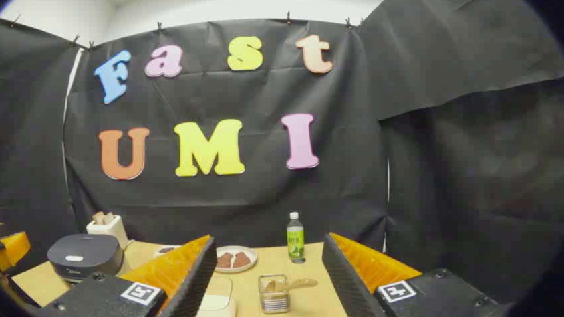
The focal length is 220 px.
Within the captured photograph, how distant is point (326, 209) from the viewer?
111.2 centimetres

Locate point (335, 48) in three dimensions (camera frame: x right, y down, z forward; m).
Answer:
(0.353, -0.791, 1.184)

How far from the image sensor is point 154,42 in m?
1.01

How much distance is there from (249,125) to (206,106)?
0.890 feet

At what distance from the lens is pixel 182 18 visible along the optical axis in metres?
1.07

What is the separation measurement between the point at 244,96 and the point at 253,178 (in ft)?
1.67

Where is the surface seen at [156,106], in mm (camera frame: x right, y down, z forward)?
(-691, -331, 1020)

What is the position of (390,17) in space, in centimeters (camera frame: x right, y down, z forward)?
(63.3, -88.8, 83.4)

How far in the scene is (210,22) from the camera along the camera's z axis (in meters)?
1.11

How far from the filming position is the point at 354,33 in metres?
1.18

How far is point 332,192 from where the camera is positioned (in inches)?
44.08

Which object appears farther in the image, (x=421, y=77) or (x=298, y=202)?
(x=298, y=202)

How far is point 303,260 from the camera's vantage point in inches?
29.77

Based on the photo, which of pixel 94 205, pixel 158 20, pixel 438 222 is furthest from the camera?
pixel 158 20

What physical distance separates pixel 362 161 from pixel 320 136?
0.902 ft

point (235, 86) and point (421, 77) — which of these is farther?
point (235, 86)

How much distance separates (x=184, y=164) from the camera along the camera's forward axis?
41.04 inches

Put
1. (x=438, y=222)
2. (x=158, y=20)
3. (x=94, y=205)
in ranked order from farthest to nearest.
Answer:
(x=158, y=20) → (x=94, y=205) → (x=438, y=222)

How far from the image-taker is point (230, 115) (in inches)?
44.10

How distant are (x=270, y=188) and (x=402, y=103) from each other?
84.0 centimetres

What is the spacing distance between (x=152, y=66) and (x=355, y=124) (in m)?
1.24

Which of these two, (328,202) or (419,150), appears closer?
(419,150)

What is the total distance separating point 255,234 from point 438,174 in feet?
3.16
